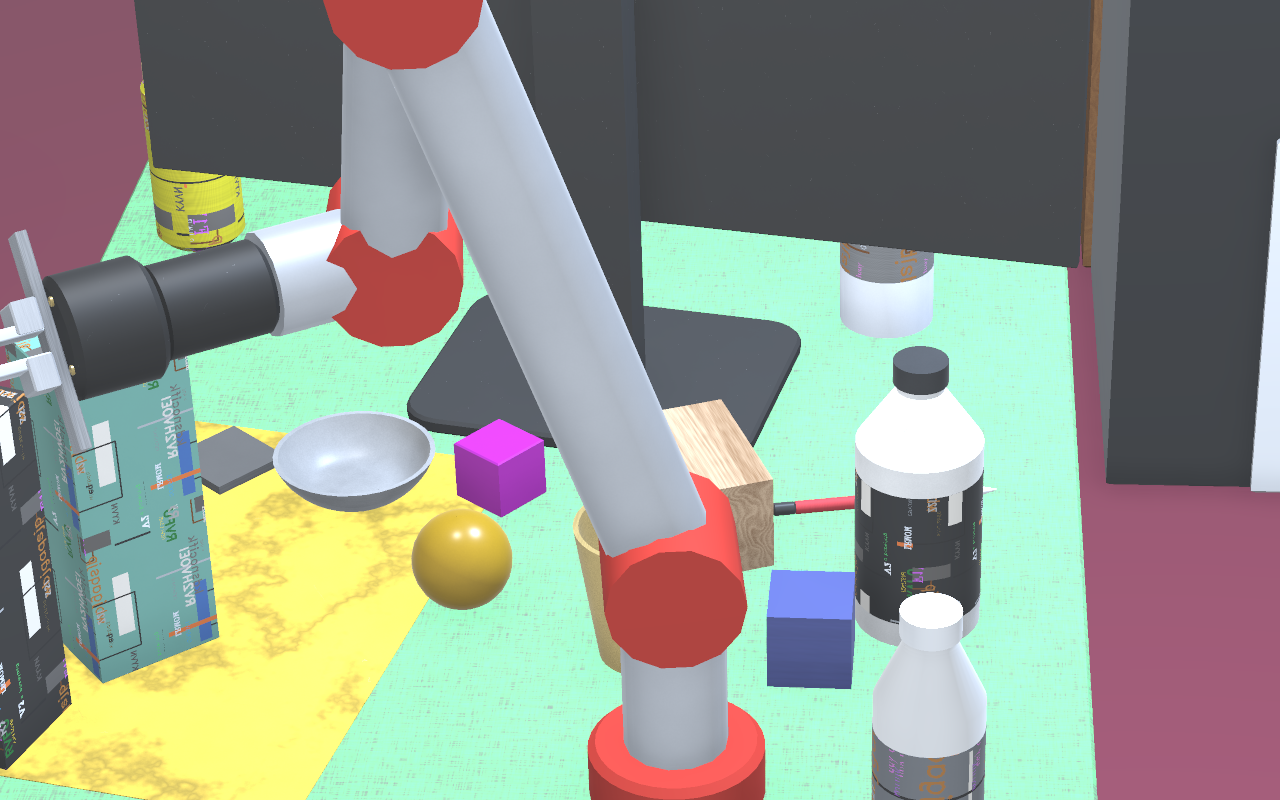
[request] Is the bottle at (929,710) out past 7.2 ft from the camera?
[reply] Nope.
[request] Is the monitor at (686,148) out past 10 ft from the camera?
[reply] Nope.
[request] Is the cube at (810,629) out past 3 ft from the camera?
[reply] Yep.
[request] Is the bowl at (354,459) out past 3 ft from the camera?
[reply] Yep.
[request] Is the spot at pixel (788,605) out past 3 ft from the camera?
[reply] Yep.
